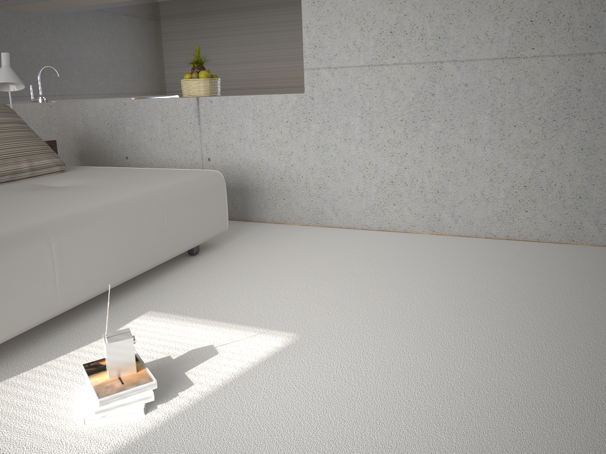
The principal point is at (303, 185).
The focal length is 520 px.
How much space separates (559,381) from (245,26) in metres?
7.58

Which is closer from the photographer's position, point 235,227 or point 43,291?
point 43,291

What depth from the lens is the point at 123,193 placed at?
285 cm

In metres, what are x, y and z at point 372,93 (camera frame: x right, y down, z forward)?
(0.49, -0.65, 3.69)

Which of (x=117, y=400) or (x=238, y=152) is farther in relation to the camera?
(x=238, y=152)

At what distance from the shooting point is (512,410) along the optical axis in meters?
1.67

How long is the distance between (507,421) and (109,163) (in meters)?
4.03

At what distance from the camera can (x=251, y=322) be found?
2.38 m

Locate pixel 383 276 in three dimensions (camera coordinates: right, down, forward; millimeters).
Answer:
(448, 507, 2904)

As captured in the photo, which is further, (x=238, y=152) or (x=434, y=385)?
(x=238, y=152)

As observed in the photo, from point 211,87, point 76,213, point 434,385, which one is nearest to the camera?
point 434,385

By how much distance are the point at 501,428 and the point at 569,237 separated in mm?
2131

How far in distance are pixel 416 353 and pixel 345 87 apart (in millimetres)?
2181

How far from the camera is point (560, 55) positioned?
3196mm

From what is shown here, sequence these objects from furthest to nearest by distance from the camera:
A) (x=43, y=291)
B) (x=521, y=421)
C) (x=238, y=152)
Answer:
(x=238, y=152)
(x=43, y=291)
(x=521, y=421)

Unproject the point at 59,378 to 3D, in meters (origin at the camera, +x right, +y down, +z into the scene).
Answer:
(-0.92, 0.73, 1.97)

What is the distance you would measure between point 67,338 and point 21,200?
0.88m

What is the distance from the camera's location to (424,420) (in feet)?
5.39

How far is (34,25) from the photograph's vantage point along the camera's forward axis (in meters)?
6.72

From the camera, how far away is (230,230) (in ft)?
13.1

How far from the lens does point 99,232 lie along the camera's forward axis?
2503mm

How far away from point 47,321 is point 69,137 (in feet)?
9.15

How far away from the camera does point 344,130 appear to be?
3.82 metres
